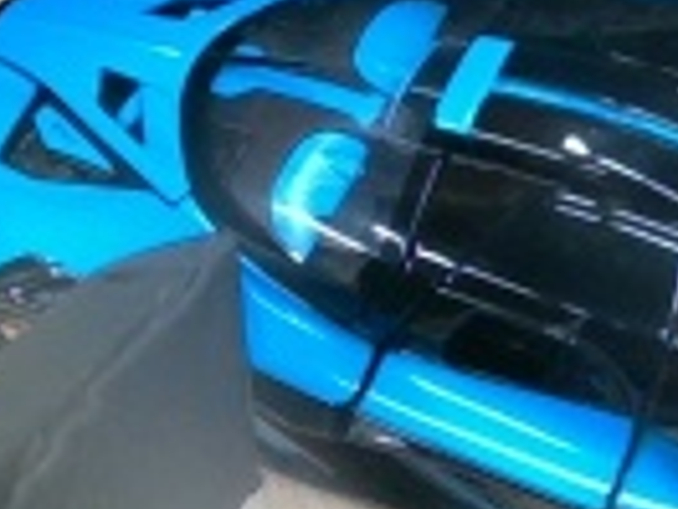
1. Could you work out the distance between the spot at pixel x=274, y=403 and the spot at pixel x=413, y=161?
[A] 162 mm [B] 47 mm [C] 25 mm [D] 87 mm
[C]
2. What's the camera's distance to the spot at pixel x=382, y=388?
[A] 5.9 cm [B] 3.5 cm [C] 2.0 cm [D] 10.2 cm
[D]
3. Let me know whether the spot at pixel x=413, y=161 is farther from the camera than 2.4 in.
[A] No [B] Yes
[B]
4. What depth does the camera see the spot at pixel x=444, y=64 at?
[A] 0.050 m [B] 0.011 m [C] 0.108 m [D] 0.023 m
[C]
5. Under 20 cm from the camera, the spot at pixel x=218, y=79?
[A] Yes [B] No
[A]
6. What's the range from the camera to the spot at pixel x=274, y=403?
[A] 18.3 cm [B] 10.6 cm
[B]
